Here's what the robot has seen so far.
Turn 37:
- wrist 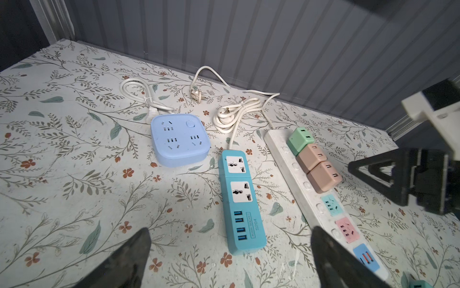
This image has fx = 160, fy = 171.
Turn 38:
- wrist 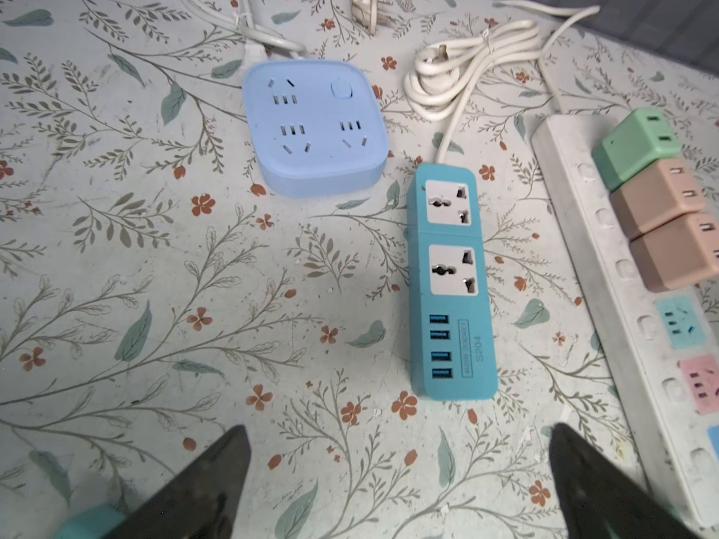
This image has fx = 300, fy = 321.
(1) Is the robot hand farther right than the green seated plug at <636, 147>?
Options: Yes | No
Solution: No
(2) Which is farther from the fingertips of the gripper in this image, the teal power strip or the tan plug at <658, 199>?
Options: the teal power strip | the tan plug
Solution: the tan plug
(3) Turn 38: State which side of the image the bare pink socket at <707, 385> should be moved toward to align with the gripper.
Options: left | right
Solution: left
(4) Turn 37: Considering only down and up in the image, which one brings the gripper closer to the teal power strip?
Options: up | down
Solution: down
